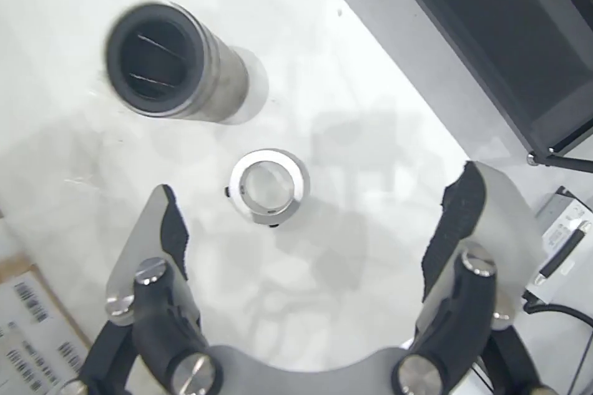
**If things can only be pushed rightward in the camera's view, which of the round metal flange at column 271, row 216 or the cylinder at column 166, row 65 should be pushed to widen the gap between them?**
the round metal flange

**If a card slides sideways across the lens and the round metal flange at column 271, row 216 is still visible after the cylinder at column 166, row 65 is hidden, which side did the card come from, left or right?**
left

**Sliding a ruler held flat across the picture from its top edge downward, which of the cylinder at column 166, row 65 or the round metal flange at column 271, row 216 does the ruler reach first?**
the cylinder

